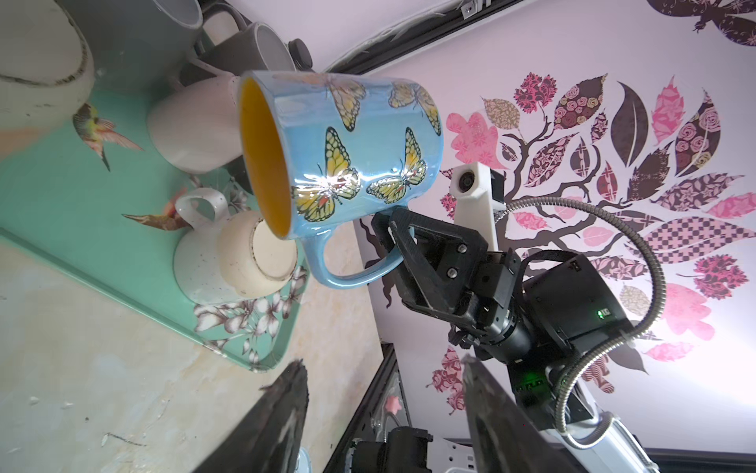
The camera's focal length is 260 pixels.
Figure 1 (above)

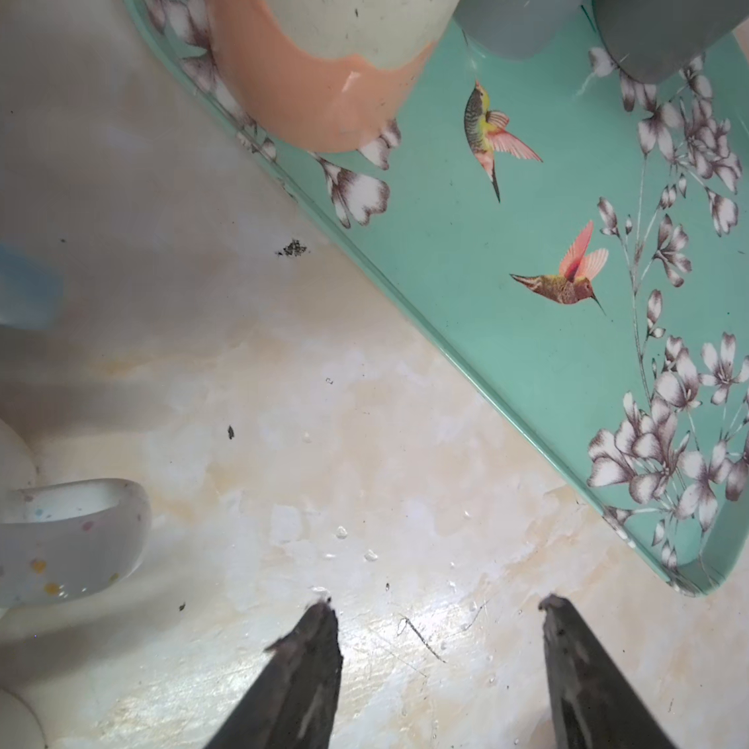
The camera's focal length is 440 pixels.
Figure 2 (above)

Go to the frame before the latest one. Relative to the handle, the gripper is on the right.
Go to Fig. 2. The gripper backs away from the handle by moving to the right.
